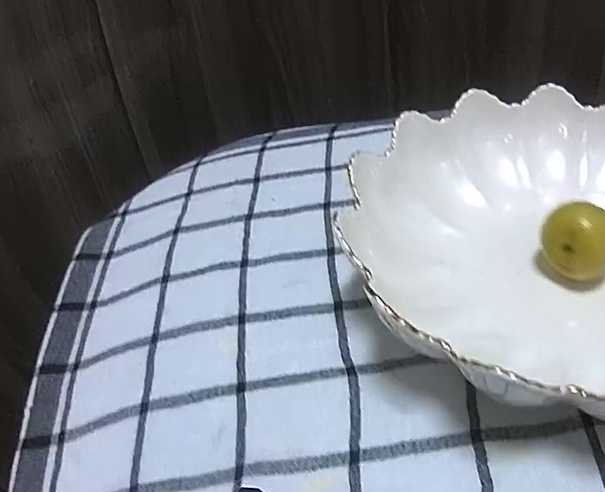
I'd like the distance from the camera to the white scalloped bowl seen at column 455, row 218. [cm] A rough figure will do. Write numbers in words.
Thirty-five centimetres

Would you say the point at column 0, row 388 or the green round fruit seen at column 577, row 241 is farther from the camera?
The point at column 0, row 388

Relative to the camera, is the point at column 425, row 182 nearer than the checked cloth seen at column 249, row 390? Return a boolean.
False

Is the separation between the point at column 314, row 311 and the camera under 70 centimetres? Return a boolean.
True

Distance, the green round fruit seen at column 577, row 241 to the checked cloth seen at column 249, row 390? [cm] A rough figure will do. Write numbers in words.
Twenty centimetres

